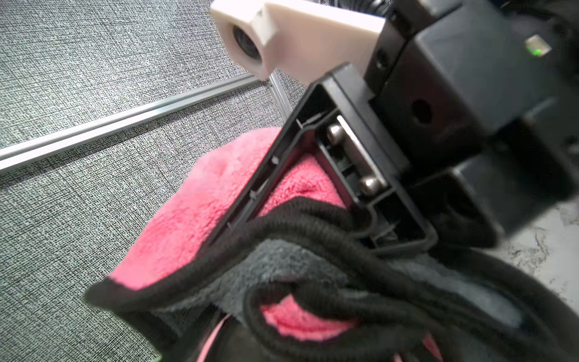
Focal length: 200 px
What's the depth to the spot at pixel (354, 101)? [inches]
Approximately 2.6 inches
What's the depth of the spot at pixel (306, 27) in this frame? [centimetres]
Approximately 8.6 centimetres
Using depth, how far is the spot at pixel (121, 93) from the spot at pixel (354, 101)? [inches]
Approximately 25.2 inches
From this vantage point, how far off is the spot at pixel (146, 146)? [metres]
Approximately 0.517 metres
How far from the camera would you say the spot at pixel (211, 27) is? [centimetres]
Approximately 66.3 centimetres
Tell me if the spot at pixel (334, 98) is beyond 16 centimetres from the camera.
No
